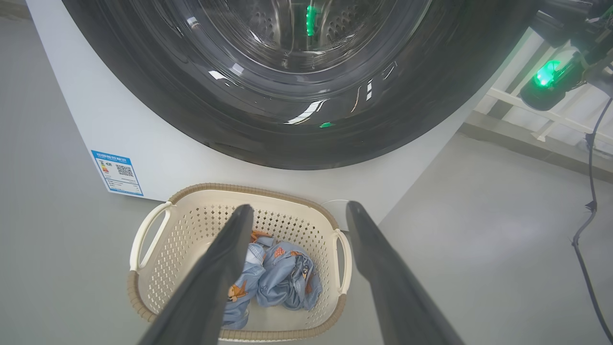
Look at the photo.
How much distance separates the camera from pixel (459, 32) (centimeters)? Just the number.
24.9
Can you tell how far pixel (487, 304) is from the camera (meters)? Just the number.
0.528
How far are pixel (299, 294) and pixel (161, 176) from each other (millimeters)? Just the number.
319
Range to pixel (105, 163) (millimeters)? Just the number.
409
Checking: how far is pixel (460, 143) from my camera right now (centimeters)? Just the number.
112.9
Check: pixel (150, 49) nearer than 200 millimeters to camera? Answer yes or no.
No
